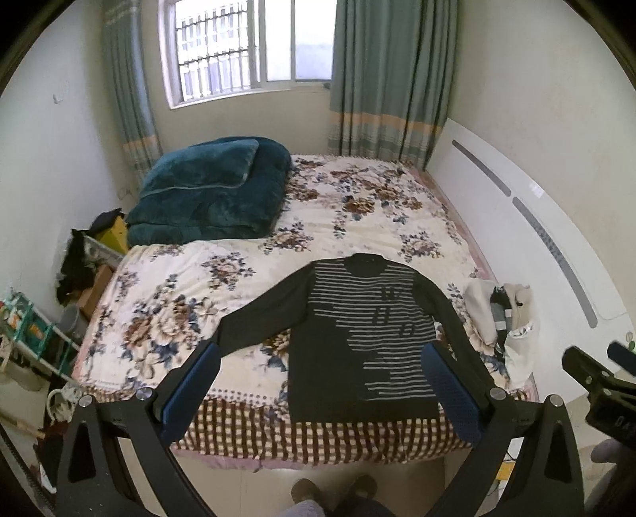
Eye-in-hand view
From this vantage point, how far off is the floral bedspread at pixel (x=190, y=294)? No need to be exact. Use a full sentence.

Along the camera's viewing axis, the floral bedspread at pixel (x=190, y=294) is 84 centimeters out.

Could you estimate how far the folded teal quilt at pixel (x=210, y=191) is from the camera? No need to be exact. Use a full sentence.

Relative to the camera, the folded teal quilt at pixel (x=210, y=191) sits at a depth of 106 centimeters.

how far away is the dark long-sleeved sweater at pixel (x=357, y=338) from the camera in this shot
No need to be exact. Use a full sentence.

The camera sees the dark long-sleeved sweater at pixel (x=357, y=338) at a depth of 75 centimeters.

